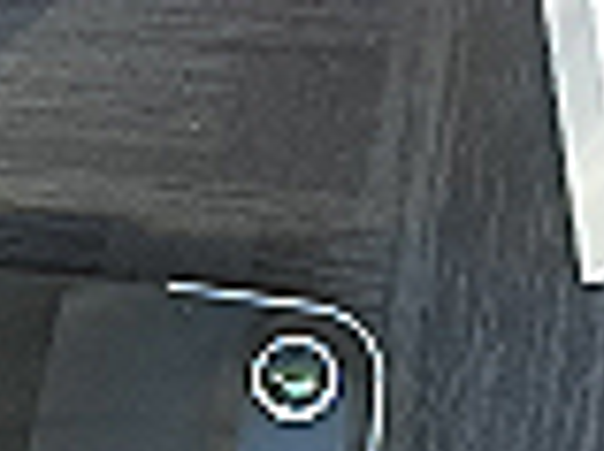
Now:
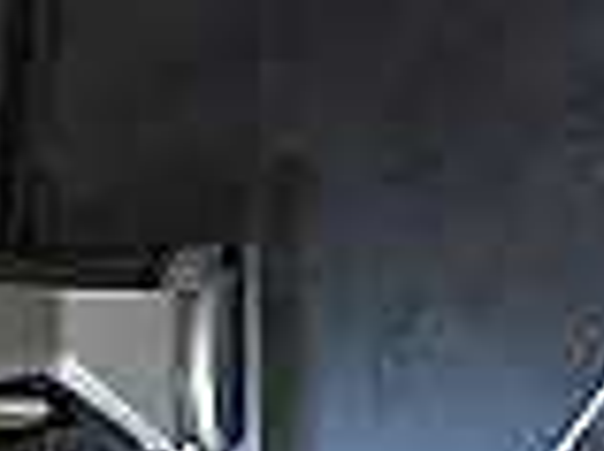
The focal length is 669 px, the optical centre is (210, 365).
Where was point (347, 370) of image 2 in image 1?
out of view
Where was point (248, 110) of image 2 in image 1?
out of view
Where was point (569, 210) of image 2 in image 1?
out of view
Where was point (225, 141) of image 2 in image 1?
out of view
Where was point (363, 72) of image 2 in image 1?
out of view
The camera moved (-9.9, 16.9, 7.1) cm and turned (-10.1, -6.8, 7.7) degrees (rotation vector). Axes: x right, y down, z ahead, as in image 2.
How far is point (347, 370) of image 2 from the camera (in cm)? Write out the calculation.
In image 1: out of view, so can't triangulate
Estimated depth ≈ 38.0 cm
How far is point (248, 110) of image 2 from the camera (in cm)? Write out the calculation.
In image 1: out of view, so can't triangulate
Estimated depth ≈ 43.2 cm
